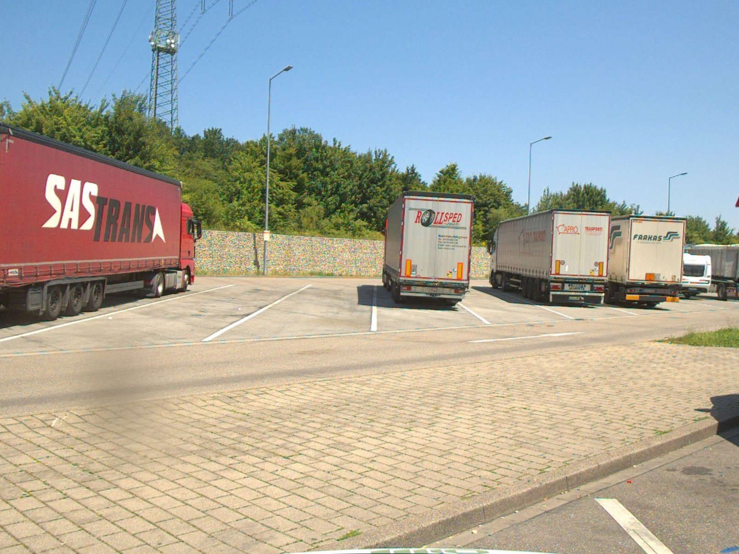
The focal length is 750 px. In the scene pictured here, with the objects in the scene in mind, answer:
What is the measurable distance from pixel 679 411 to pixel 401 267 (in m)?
18.9

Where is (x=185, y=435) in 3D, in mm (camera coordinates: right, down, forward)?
(-1530, 1257, 6274)

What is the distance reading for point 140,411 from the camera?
7.05m

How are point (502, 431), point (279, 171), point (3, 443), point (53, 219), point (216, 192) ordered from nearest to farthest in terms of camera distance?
point (3, 443)
point (502, 431)
point (53, 219)
point (216, 192)
point (279, 171)

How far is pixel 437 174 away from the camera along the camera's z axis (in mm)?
70868

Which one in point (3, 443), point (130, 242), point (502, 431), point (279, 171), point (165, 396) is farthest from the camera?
point (279, 171)

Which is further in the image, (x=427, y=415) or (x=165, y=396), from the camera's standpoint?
(x=165, y=396)

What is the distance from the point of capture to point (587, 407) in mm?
7928

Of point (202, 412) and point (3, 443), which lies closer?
point (3, 443)

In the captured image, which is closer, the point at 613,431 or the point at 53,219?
the point at 613,431

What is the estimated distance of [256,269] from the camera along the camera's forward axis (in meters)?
48.2

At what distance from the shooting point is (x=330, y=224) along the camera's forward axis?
185 feet

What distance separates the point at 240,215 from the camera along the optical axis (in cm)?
5134

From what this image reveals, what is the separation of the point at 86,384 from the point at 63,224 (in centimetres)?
954

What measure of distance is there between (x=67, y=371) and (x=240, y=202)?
132 feet

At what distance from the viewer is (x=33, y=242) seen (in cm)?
1638

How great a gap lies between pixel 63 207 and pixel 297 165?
127ft

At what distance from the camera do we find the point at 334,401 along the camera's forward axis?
7851 mm

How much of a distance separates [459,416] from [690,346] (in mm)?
8905

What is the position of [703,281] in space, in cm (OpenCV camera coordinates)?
(2008, 27, 4427)

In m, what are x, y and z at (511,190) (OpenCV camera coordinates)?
(14.00, -8.08, 73.01)

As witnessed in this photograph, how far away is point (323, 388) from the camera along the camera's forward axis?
338 inches

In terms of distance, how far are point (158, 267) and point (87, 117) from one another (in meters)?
22.2
